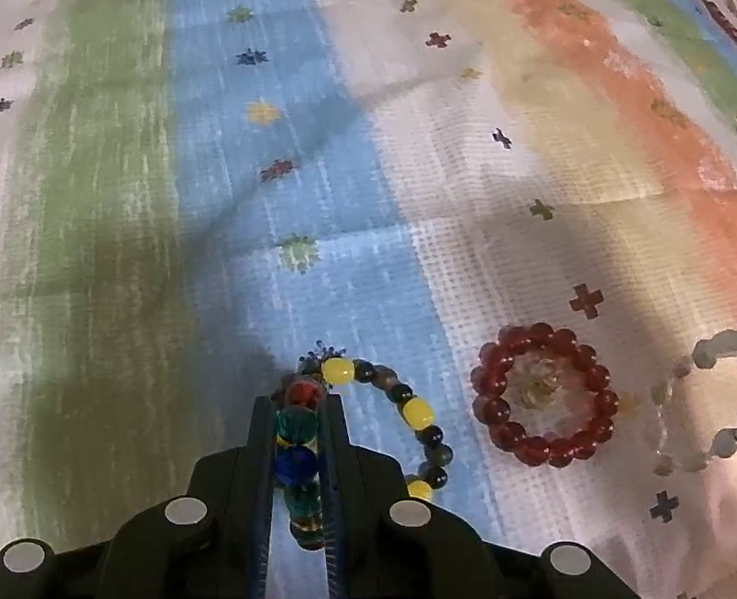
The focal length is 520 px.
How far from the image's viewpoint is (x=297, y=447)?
0.401 feet

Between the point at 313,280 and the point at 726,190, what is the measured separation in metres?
0.335

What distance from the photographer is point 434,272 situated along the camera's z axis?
0.853 feet

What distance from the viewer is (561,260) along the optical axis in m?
0.273

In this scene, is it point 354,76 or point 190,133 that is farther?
point 354,76

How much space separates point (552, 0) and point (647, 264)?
1.059 feet

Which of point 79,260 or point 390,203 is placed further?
point 390,203

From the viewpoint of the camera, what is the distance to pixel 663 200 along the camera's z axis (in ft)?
1.028

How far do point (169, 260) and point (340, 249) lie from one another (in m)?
0.087

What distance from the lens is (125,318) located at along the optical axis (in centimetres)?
22.8

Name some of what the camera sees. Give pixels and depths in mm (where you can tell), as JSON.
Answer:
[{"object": "striped cloth", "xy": [118, 203], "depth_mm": 259}, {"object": "pale bead bracelet", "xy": [702, 407]}, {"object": "multicoloured bead bracelet", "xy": [297, 457]}, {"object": "red bead bracelet", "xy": [545, 394]}, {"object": "yellow-and-dark bead bracelet", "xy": [410, 419]}]

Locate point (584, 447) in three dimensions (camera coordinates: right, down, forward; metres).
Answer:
(0.103, 0.069, 0.223)

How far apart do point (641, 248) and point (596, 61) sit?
0.209m

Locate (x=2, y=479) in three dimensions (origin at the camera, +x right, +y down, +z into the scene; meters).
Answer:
(-0.157, 0.082, 0.176)

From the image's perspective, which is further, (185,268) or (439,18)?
(439,18)

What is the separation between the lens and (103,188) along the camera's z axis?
262 mm

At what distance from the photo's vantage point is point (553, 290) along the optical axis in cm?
26.4

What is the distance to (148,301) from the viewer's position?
234 millimetres
